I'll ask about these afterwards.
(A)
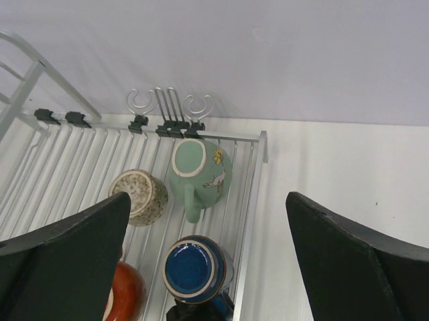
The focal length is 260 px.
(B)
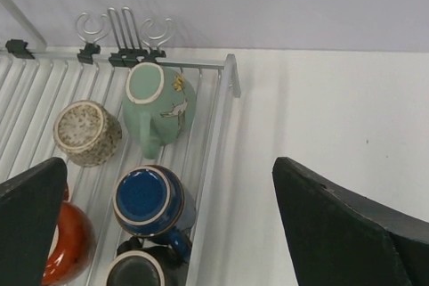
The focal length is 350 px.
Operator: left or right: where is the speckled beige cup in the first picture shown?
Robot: Left.
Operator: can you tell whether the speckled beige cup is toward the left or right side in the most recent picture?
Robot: Left.
